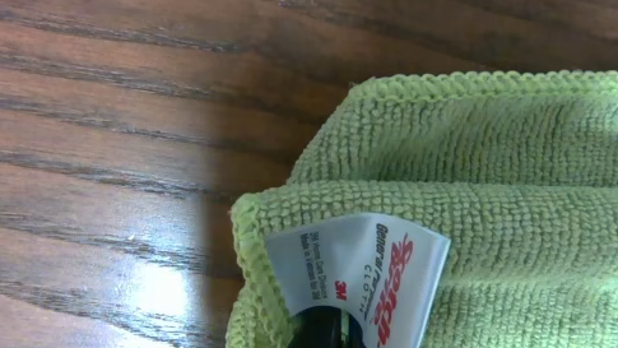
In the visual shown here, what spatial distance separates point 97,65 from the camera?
0.290 feet

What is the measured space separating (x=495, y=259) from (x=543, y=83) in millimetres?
39

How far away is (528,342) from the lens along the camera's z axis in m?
0.09

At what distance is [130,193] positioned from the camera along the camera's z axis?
9.4 centimetres

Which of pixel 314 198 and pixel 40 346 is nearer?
pixel 314 198

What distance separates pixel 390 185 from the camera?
81 millimetres

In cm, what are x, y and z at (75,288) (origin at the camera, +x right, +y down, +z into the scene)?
(-5.3, 2.6, 9.8)

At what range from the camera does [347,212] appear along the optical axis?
7.9cm

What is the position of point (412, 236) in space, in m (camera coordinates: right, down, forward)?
(0.018, 0.011, 0.071)

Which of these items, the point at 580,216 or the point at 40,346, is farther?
the point at 40,346

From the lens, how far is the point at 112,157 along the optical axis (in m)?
0.09

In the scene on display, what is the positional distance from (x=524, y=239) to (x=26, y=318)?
11.1cm

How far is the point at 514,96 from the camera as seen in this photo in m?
0.09

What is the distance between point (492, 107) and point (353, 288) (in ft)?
0.16

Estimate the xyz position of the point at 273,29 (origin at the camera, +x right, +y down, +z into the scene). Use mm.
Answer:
(-7, -30, 87)

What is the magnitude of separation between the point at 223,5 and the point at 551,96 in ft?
0.24

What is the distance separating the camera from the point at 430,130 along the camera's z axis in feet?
0.28

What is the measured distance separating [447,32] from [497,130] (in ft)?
0.08

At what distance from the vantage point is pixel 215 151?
0.09 m
